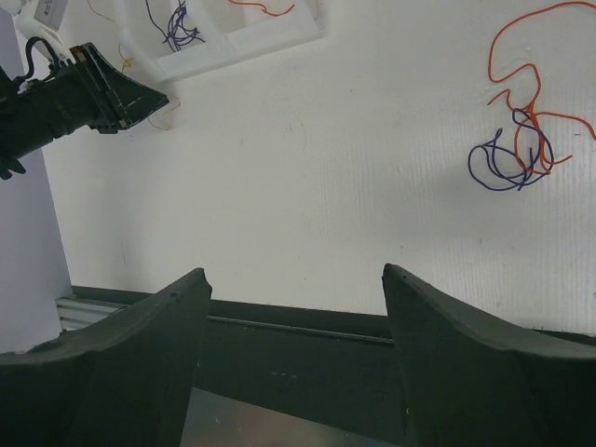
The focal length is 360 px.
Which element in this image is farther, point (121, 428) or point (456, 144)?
point (456, 144)

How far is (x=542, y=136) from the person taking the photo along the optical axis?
29.5 centimetres

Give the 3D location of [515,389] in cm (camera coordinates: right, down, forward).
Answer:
(3.6, 2.7, 6.0)

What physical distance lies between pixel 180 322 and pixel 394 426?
41.7 centimetres

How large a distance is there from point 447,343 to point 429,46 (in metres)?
0.341

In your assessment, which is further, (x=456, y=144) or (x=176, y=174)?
(x=176, y=174)

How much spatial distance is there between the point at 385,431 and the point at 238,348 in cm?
23.4

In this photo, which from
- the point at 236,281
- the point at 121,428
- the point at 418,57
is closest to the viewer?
the point at 121,428

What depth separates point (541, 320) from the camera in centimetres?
34.4

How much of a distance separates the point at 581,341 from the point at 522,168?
169mm

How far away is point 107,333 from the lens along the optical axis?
0.082 meters

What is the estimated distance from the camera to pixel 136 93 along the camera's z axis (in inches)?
18.03

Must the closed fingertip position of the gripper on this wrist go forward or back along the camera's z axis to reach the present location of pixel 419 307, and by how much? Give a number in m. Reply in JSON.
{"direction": "back", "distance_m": 0.043}

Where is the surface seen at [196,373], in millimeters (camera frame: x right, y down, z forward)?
(-173, 245, 611)

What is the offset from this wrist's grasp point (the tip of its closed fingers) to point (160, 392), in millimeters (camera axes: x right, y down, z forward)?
(-36, 27, -52)

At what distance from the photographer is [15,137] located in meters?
0.372

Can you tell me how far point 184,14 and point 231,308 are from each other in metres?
0.413

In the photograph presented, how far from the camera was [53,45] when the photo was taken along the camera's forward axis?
38.7 cm

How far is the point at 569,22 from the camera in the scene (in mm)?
293

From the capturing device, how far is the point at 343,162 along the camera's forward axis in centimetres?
41.4

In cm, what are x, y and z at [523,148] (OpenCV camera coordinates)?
(20.2, -7.2, 32.4)

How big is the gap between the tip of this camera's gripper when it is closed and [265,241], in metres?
0.344

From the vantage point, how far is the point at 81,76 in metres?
0.397

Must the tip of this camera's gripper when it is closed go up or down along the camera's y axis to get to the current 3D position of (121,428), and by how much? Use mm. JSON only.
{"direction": "down", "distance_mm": 25}

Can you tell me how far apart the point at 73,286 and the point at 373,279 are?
0.685m

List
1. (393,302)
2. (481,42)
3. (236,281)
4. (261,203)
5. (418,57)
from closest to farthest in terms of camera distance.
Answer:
(393,302) < (481,42) < (418,57) < (261,203) < (236,281)

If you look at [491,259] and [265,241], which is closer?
[491,259]
